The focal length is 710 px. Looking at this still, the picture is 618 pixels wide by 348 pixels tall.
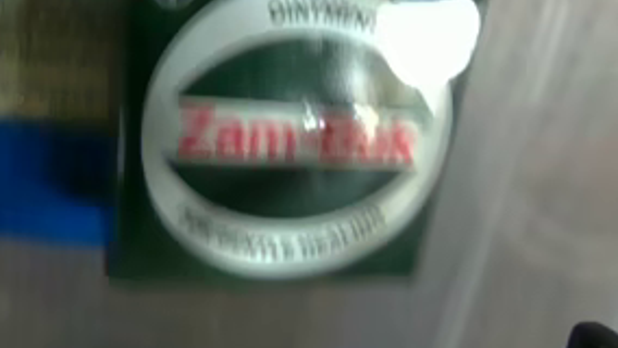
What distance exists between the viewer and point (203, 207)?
126 mm

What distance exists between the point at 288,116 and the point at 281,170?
0.034ft

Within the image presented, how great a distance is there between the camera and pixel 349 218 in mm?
134

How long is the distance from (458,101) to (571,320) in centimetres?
13.4

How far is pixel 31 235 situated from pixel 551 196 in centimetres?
14.4

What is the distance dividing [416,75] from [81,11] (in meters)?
0.065

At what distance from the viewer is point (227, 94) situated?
11.7 cm

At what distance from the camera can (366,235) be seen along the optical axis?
137mm

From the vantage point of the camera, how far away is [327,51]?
0.118 m

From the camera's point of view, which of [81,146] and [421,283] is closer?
[81,146]

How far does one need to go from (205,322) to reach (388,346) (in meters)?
0.059

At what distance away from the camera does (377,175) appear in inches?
5.16

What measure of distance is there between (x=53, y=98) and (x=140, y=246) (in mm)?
37

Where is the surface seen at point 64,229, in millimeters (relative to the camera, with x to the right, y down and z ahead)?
(-54, 12, 153)

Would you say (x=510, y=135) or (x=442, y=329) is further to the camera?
(x=442, y=329)

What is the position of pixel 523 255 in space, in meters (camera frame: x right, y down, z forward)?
(0.064, 0.024, 0.221)

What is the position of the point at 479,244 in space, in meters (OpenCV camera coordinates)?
(0.050, 0.020, 0.216)

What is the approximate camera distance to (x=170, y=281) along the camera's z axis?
0.132 metres

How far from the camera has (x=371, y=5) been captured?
0.385 feet

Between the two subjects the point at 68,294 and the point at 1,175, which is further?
the point at 68,294

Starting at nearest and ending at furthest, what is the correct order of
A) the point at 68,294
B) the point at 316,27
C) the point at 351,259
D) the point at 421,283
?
the point at 316,27 → the point at 351,259 → the point at 68,294 → the point at 421,283

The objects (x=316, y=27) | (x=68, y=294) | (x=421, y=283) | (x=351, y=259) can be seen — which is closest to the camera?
(x=316, y=27)

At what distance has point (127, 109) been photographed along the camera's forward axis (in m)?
0.117
